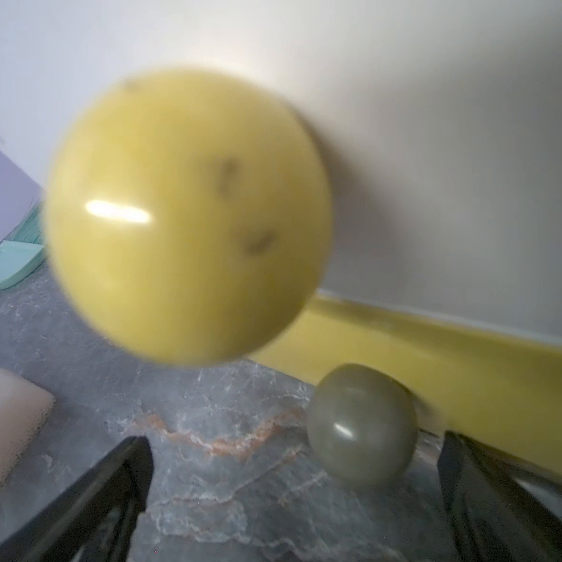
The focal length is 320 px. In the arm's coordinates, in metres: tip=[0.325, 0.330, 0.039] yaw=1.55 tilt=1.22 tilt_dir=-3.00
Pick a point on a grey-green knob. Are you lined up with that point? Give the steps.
Grey-green knob: at (362, 432)
Spot straight below the gripper: (321, 478)
Offset right in the image ≈ 0.025 m
Offset up in the image ≈ 0.001 m
Image right, in the arm's axes = (cos(yaw), sin(yaw)) = (cos(1.55), sin(1.55)) = (0.021, 1.000)
Image up, in the arm's axes = (-sin(yaw), cos(yaw)) = (-1.000, 0.021)
Move = offset right × image right + offset up × image up = 0.025 × (0.021, 1.000) + 0.001 × (-1.000, 0.021) = (0.000, 0.025) m
New position = tip + move = (0.325, 0.330) + (0.000, 0.025) = (0.325, 0.355) m
Length of the move = √(0.000² + 0.025²) = 0.025 m
Lined up (within 0.02 m)? 0.025 ≥ 0.02, so no
